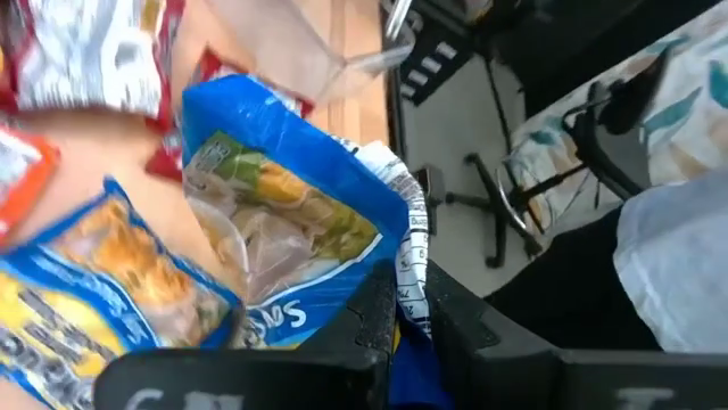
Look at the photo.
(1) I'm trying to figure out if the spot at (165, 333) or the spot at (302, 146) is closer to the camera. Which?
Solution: the spot at (302, 146)
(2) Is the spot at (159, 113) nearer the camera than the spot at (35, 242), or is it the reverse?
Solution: the spot at (35, 242)
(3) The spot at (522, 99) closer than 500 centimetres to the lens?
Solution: yes
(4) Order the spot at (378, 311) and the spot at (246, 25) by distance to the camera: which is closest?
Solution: the spot at (378, 311)
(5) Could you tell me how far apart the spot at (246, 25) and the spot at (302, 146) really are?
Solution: approx. 41.2 centimetres
